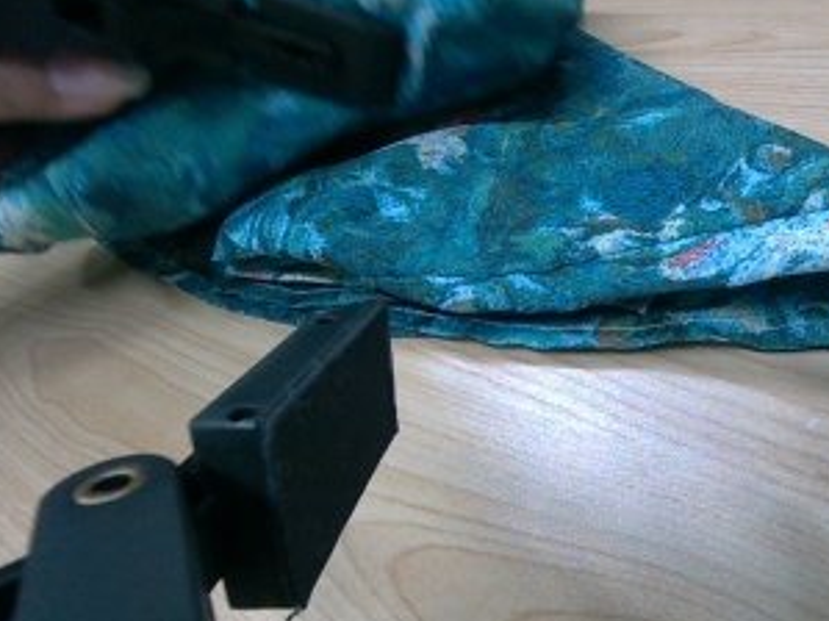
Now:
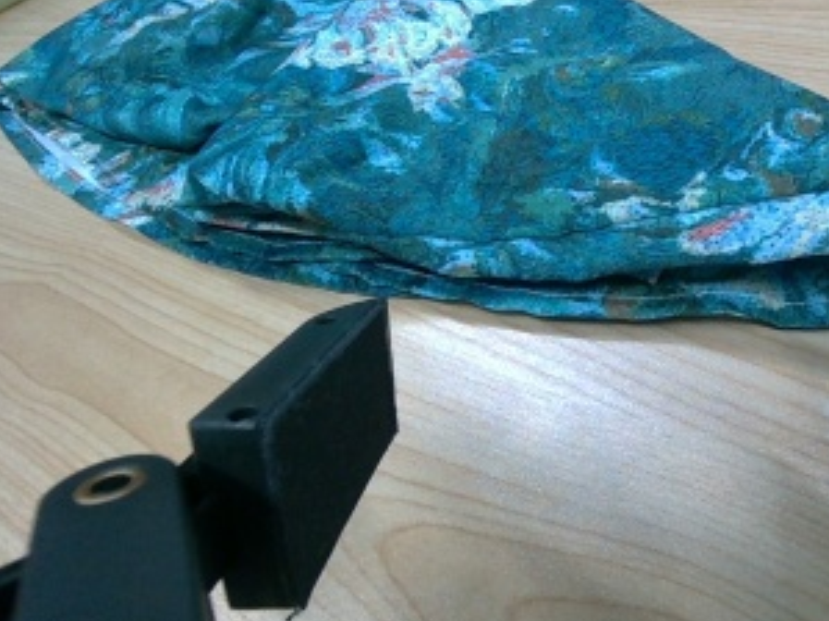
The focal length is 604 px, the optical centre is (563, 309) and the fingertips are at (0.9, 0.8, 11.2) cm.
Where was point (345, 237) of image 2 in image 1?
[358, 282]
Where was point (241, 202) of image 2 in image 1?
[265, 254]
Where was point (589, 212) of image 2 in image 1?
[578, 246]
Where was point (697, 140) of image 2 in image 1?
[676, 176]
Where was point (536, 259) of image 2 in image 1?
[529, 291]
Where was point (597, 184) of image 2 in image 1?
[585, 221]
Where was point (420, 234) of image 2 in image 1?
[422, 273]
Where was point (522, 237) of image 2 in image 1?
[517, 272]
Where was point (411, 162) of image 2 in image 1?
[418, 211]
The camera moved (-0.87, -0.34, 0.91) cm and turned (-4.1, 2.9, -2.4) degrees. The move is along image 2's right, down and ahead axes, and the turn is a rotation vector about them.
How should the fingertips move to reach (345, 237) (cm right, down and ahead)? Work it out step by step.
In image 1: (358, 282)
Lens distortion: small
Without the rotation = (358, 282) rotated by (4.1, -2.9, 2.4) degrees = (324, 228)
Parallax in x = 324 - 345 = -21 px
Pixels from centre = 324 - 563 = -239 px
Depth = (focal length * move right - pixels from centre * move ahead) / parallax = (604 * (-0.87) - (-239) * 0.91) / (-21) = (-525.48 - (-217.49)) / (-21) = -307.99 / (-21) = 14.7 cm
Right of the camera = (x - centre x) * depth / focal length = (345 - 563) * 14.7 / 604 = -5.3 cm
Down from the camera = (y - centre y) * depth / focal length = (237 - 309) * 14.7 / 604 = -1.8 cm
From the fingertips = (right, down, depth) - fingertips = (-5.3, -1.8, 14.7) - (0.9, 0.8, 11.2) = (-6.2, -2.6, 3.5) cm
Between the fingers? no
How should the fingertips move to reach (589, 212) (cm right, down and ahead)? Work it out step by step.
In image 1: (578, 246)
Lens distortion: small
Without the rotation = (578, 246) rotated by (4.1, -2.9, 2.4) degrees = (551, 202)
Parallax in x = 551 - 589 = -38 px
Pixels from centre = 551 - 563 = -12 px
Depth = (focal length * move right - pixels from centre * move ahead) / parallax = (604 * (-0.87) - (-12) * 0.91) / (-38) = (-525.48 - (-10.92)) / (-38) = -514.56 / (-38) = 13.5 cm
Right of the camera = (x - centre x) * depth / focal length = (589 - 563) * 13.5 / 604 = 0.6 cm
Down from the camera = (y - centre y) * depth / focal length = (212 - 309) * 13.5 / 604 = -2.2 cm
From the fingertips = (right, down, depth) - fingertips = (0.6, -2.2, 13.5) - (0.9, 0.8, 11.2) = (-0.3, -3.0, 2.3) cm
Between the fingers? no
